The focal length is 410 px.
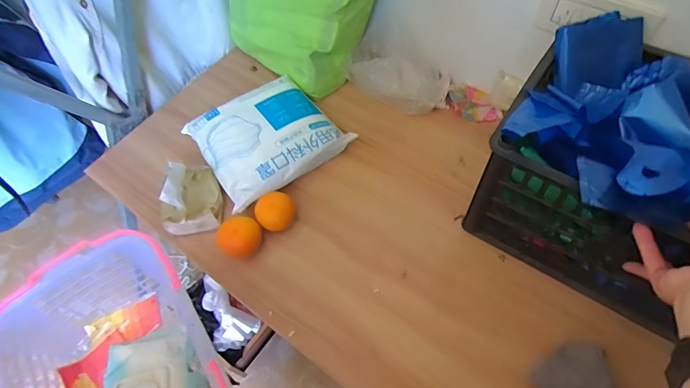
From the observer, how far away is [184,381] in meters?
0.473

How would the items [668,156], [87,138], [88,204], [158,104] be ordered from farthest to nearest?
[88,204] > [87,138] > [158,104] > [668,156]

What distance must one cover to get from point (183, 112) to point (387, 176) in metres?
0.497

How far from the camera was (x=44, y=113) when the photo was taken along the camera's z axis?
935 mm

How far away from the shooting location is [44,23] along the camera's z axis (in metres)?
0.688

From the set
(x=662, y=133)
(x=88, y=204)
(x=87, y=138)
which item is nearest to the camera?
(x=662, y=133)

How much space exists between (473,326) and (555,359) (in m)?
0.116

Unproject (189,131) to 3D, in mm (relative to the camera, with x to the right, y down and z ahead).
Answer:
(-305, -123, 798)

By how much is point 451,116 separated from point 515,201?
280mm

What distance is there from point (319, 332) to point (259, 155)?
0.318 meters

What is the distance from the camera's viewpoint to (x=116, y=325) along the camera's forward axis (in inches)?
21.97

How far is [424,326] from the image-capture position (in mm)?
639

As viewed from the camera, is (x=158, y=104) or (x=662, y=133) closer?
(x=662, y=133)

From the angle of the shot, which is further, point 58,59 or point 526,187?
point 58,59

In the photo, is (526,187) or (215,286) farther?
(215,286)

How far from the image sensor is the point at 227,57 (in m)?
0.946

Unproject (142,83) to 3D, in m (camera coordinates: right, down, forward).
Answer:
(-0.422, -0.231, 0.846)

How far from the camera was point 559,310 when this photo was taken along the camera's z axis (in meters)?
0.611

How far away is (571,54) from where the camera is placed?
0.576 meters

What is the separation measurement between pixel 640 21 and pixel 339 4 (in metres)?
0.445

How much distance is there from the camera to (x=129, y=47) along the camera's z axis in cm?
80.1

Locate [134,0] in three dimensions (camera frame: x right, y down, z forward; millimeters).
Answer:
(-399, -365, 763)

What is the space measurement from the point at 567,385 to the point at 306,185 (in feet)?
1.594
